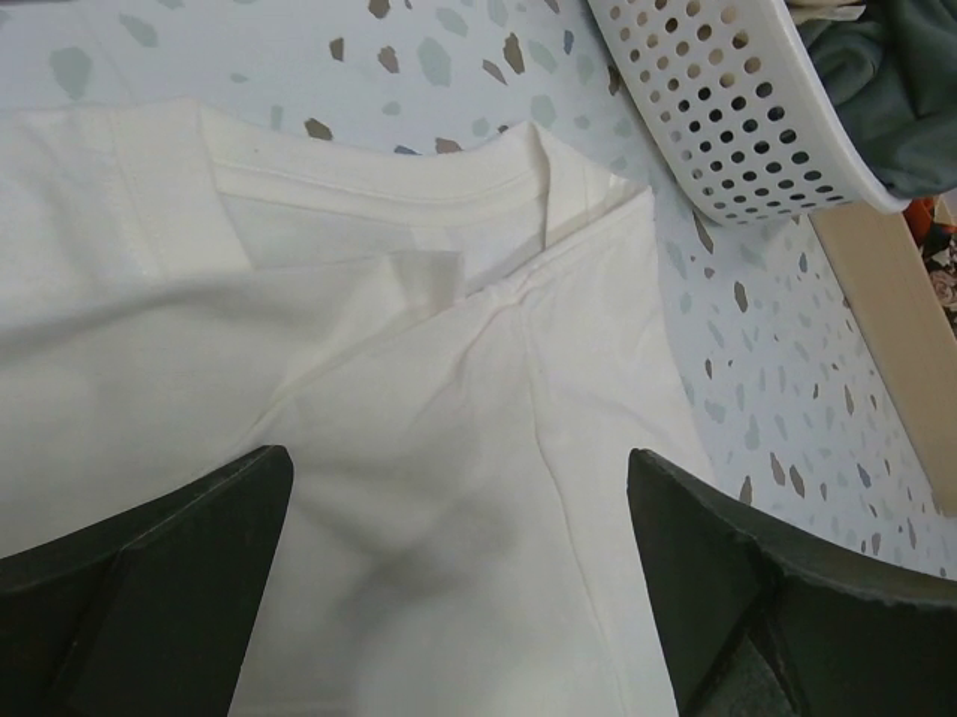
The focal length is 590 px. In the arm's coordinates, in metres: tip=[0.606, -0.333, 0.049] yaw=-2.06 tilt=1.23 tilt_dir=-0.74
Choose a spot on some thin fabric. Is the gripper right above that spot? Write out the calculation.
Thin fabric: at (456, 575)
Going straight down, the gripper lands at: (389, 473)
Gap right in the picture ≈ 0.029 m
Gap up in the picture ≈ -0.030 m
Picture right, in the arm's axes = (cos(yaw), sin(yaw)) = (cos(-2.06), sin(-2.06)) = (-0.470, -0.883)
Picture up, in the arm's axes = (-sin(yaw), cos(yaw)) = (0.883, -0.470)
Move = gap right · picture right + gap up · picture up = 0.029 · (-0.470, -0.883) + (-0.030) · (0.883, -0.470) = (-0.040, -0.012) m
Goal = tip + move = (0.606, -0.333) + (-0.040, -0.012) = (0.566, -0.345) m
Distance to move = √((-0.040)² + (-0.012)²) = 0.042 m
Lined up (within 0.02 m)? 0.042 ≥ 0.02, so no
